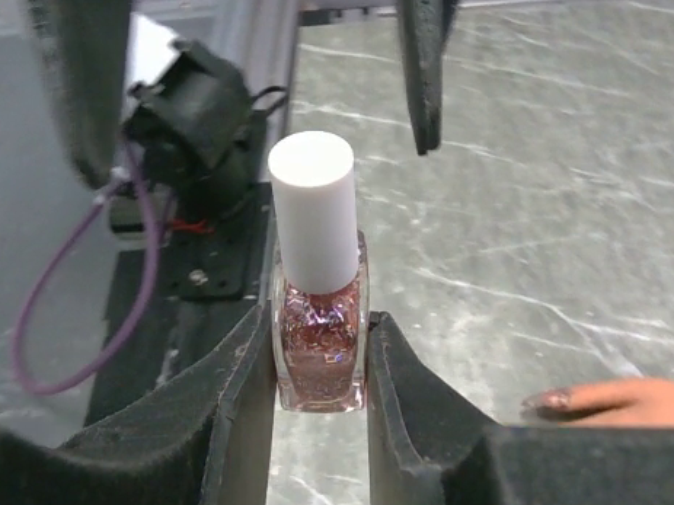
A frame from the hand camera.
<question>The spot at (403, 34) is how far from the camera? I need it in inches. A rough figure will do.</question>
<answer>around 5 inches</answer>
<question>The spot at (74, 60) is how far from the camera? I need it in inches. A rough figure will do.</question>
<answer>around 5 inches</answer>
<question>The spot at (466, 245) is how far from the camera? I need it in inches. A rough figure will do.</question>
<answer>around 20 inches</answer>
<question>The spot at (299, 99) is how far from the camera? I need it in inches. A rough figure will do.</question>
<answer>around 24 inches</answer>
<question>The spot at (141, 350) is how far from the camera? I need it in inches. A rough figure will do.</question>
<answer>around 19 inches</answer>
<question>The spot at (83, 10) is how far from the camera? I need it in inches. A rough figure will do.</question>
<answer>around 5 inches</answer>
